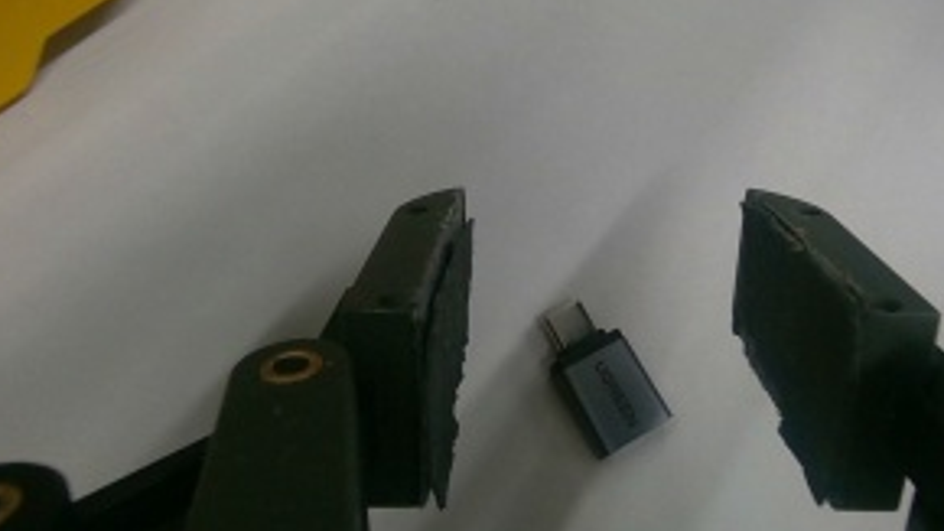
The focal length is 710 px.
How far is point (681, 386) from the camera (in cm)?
13.5
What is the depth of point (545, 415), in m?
0.129
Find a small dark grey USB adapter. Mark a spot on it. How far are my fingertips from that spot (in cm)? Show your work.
Where the fingertips would meet: at (604, 249), depth: about 11.4 cm
Small dark grey USB adapter: at (613, 399), depth: about 12.5 cm
Ahead = object depth - fingertip depth = 12.5 - 11.4 = 1.1 cm
Right of the fingertips: about 0.3 cm
Down from the fingertips: about 2.7 cm
Distance = sqrt(ahead^2 + right^2 + down^2) = sqrt(1.1^2 + 0.3^2 + 2.7^2) = 2.9 cm
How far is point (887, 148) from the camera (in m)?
0.167
